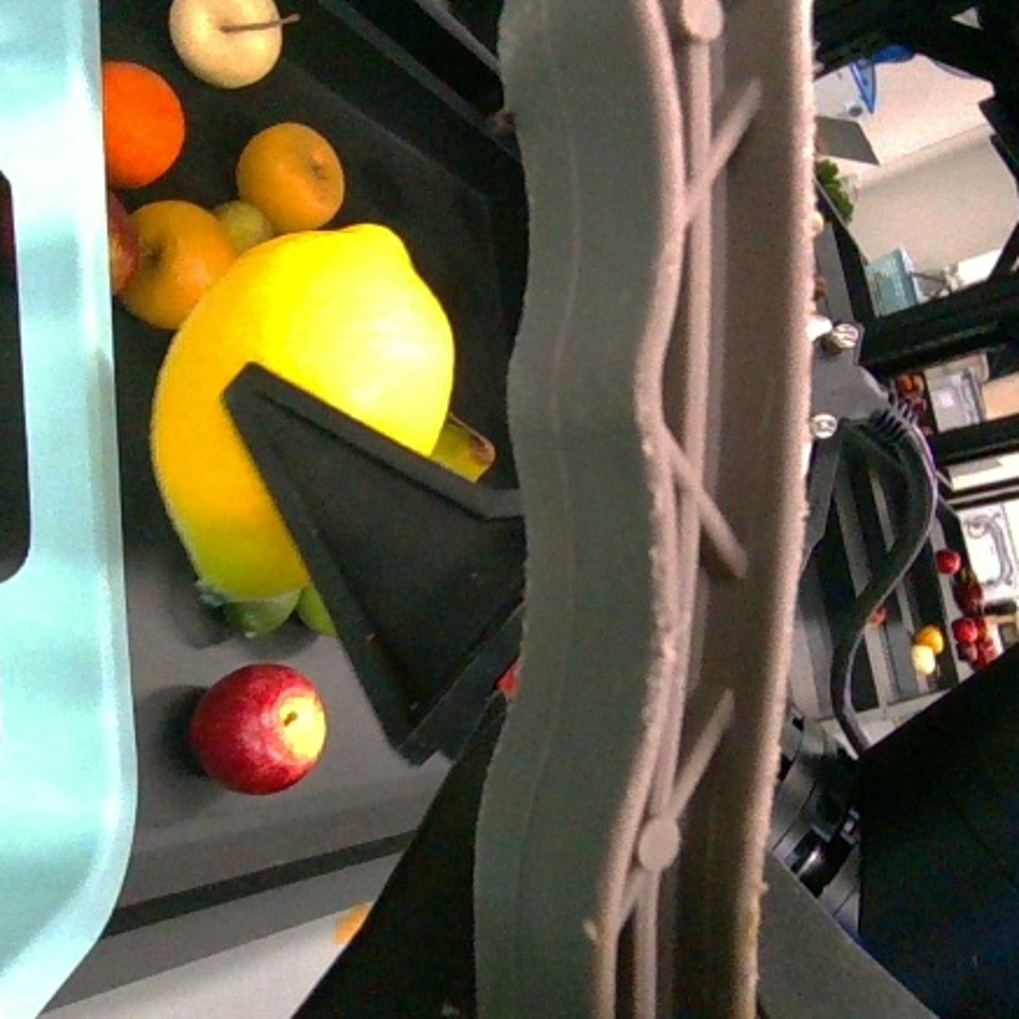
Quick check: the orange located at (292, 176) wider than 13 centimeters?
No

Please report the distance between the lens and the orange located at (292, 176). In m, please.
0.694

